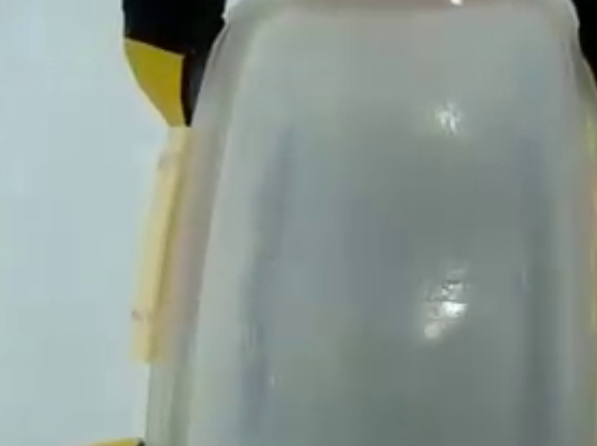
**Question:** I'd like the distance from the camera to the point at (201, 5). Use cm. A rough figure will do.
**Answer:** 11cm or so.

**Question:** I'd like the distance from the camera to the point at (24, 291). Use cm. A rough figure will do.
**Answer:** 22cm from the camera.

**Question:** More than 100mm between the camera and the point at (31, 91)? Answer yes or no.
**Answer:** Yes.

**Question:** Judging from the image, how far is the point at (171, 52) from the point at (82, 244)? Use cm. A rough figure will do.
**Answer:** Around 13cm.

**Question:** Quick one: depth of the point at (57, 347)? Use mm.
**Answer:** The point at (57, 347) sits about 203mm away.

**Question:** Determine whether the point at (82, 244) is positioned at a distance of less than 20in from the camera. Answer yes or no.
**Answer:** Yes.

